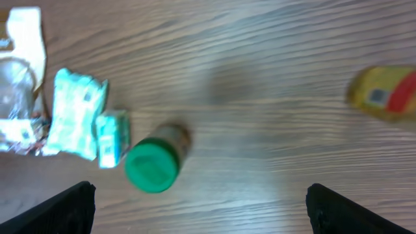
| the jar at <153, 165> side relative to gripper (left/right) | Left. |
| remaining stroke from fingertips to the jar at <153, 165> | 132 mm. |
